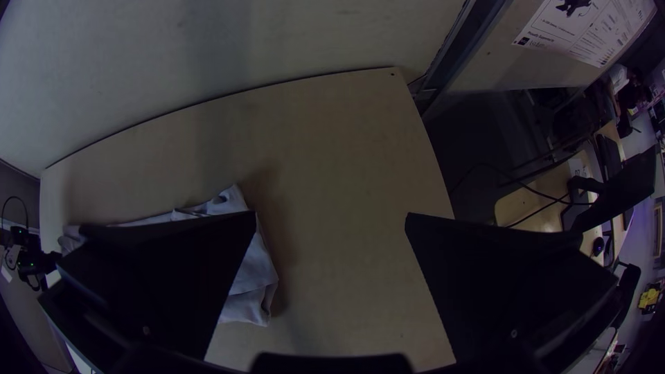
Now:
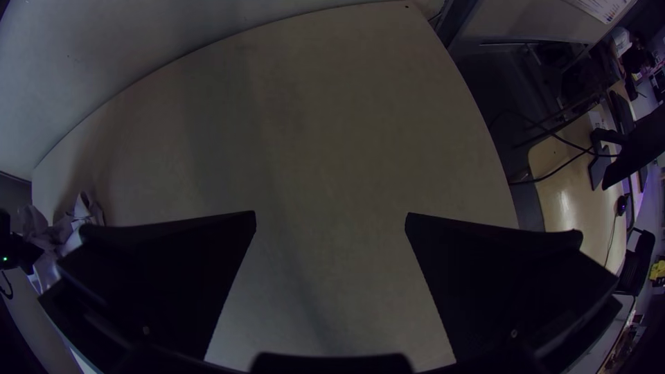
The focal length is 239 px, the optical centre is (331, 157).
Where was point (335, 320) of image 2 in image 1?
[306, 330]
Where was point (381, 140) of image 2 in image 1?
[353, 198]
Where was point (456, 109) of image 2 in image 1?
[420, 174]
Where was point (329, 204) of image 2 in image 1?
[308, 244]
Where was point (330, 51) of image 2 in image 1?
[321, 118]
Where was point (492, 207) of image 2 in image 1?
hidden
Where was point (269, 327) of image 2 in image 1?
[255, 331]
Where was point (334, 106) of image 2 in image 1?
[319, 168]
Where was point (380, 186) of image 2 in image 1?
[348, 234]
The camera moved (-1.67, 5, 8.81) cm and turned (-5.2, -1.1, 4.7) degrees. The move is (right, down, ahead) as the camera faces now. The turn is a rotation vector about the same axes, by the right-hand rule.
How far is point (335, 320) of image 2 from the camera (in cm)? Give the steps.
In image 1: (306, 330)
Lens distortion: too large to triangulate
Estimated depth ~ 24.4 cm
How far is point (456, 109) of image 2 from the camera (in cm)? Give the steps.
In image 1: (420, 174)
Lens distortion: too large to triangulate
Estimated depth ~ 30.9 cm
